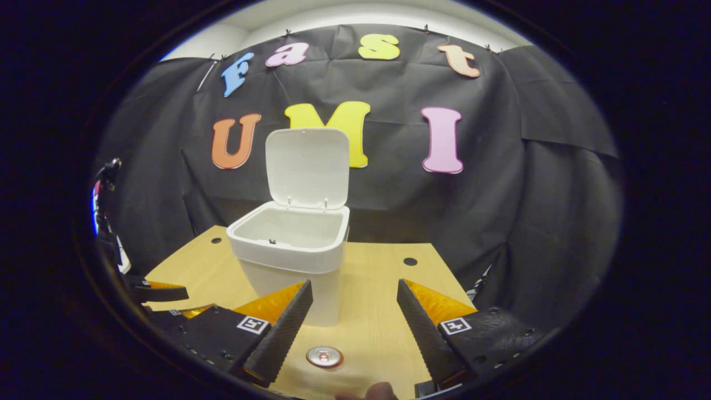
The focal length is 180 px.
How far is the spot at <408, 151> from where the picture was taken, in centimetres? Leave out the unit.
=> 62.7
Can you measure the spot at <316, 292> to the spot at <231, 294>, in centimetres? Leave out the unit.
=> 36.0
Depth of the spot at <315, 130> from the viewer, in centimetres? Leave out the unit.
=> 33.1
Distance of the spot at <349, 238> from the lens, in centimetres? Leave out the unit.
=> 76.1
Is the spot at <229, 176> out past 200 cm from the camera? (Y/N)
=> N
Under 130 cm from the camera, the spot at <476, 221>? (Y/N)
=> Y
